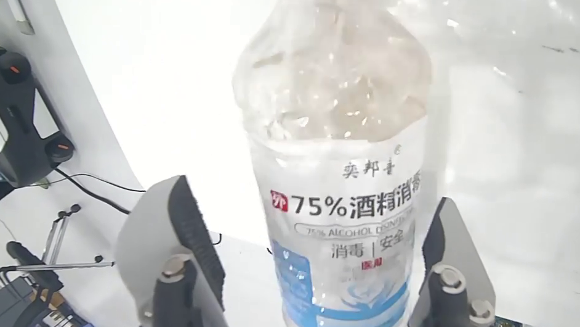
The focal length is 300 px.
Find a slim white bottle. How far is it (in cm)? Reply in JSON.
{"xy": [330, 85], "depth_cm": 7.3}
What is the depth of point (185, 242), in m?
0.096
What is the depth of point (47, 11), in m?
1.085
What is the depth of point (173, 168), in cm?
21.9
